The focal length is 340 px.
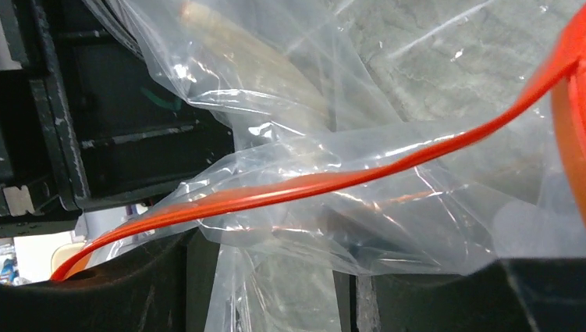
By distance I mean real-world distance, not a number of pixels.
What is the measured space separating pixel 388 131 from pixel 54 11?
125 mm

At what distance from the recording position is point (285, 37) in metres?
0.164

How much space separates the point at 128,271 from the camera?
7.4 centimetres

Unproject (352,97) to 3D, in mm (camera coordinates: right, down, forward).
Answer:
(24, -28, 140)

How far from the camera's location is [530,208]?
96 mm

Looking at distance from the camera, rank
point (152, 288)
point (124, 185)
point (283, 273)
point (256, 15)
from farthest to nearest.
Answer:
point (283, 273), point (256, 15), point (124, 185), point (152, 288)

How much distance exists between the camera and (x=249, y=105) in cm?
15.0

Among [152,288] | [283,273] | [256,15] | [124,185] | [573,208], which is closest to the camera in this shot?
[152,288]

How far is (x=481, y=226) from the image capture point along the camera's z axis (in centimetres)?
10.7

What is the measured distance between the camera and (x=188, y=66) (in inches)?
5.38

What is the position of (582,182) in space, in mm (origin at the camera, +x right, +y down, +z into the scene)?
(74, 4, 86)

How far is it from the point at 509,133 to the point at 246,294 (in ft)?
0.579

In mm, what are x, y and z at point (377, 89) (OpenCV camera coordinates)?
(32, -29, 131)

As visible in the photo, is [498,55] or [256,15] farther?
[256,15]

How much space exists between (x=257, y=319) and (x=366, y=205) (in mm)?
128

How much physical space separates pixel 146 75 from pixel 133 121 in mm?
19

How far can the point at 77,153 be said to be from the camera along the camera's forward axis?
0.120 m

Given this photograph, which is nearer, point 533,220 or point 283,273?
point 533,220

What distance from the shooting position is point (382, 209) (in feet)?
0.409

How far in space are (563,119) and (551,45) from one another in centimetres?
2.0

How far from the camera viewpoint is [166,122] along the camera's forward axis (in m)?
0.139

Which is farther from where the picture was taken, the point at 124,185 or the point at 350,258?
the point at 124,185

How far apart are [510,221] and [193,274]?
95mm
